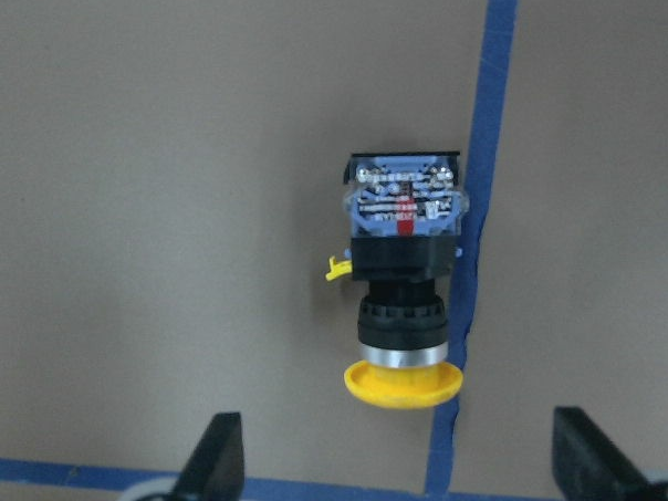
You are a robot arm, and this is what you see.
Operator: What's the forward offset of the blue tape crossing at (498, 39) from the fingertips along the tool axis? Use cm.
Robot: 2.3 centimeters.
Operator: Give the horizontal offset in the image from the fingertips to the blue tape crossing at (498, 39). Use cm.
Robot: 3.5 centimeters to the right.
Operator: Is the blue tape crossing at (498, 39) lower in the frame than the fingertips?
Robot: No.
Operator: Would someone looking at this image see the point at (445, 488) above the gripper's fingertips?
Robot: No.
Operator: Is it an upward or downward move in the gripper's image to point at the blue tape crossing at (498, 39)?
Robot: Up.
